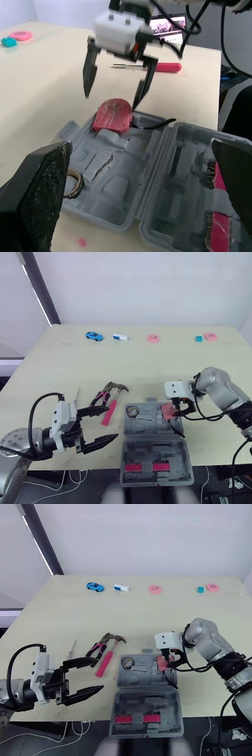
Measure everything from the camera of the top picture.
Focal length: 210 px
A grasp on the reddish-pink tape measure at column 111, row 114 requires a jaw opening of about 5.7 centimeters.
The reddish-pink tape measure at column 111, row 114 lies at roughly 33.2 centimeters from the camera.
